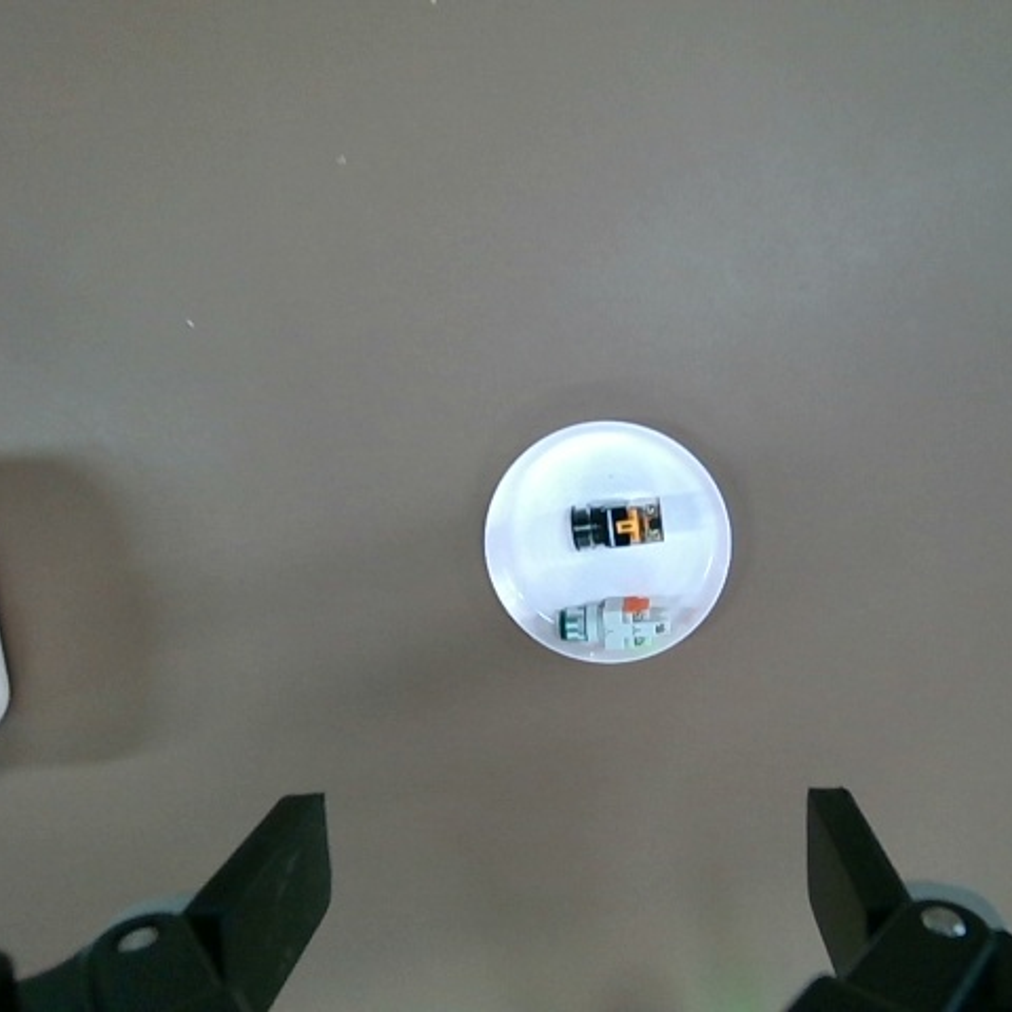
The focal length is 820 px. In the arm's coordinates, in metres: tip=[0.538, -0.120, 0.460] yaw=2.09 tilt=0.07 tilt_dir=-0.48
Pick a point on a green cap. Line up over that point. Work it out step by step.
Green cap: pixel (616, 623)
Going straight down, the gripper lands at: (635, 494)
Gap right in the image: about -0.013 m
Gap up in the image: about -0.092 m
Image right, in the arm's axes = (cos(yaw), sin(yaw)) = (cos(2.09), sin(2.09)) = (-0.496, 0.868)
Image up, in the arm's axes = (-sin(yaw), cos(yaw)) = (-0.868, -0.496)
Move = gap right * image right + gap up * image up = -0.013 * (-0.496, 0.868) + (-0.092) * (-0.868, -0.496) = (0.086, 0.034) m
Goal = tip + move = (0.538, -0.120) + (0.086, 0.034) = (0.624, -0.086) m
Length of the move = sqrt(0.086^2 + 0.034^2) = 0.092 m
Already lined up (within 0.02 m)? 0.092 >= 0.02, so no
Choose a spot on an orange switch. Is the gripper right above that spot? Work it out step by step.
Orange switch: pixel (620, 523)
Going straight down, the gripper lands at: (635, 494)
Gap right in the image: about -0.010 m
Gap up in the image: about -0.017 m
Image right, in the arm's axes = (cos(yaw), sin(yaw)) = (cos(2.09), sin(2.09)) = (-0.496, 0.868)
Image up, in the arm's axes = (-sin(yaw), cos(yaw)) = (-0.868, -0.496)
Move = gap right * image right + gap up * image up = -0.010 * (-0.496, 0.868) + (-0.017) * (-0.868, -0.496) = (0.020, 0.000) m
Goal = tip + move = (0.538, -0.120) + (0.020, 0.000) = (0.558, -0.120) m
Length of the move = sqrt(0.020^2 + 0.000^2) = 0.02000 m
Lined up (within 0.02 m)? 0.02000 >= 0.02, so no
